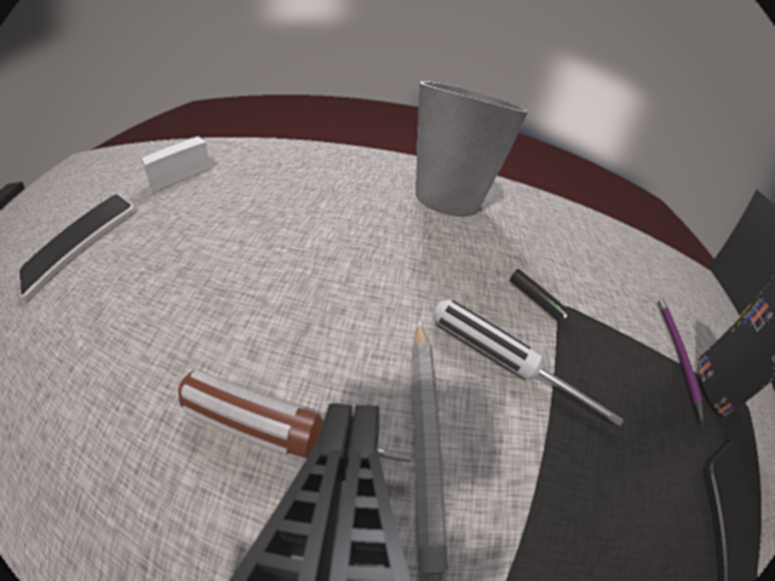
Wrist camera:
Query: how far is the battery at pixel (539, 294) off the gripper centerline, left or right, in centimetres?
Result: About 10.6 cm right.
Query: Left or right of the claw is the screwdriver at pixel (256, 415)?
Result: Left, I think.
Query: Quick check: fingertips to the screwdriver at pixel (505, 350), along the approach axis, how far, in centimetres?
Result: It's 4.0 cm.
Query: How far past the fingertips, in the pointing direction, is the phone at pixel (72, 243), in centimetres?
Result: About 7.1 cm, forward only.
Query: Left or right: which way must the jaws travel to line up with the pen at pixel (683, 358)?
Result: Going by the photo, right.
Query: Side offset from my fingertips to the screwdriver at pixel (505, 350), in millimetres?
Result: Just about 67 mm right.
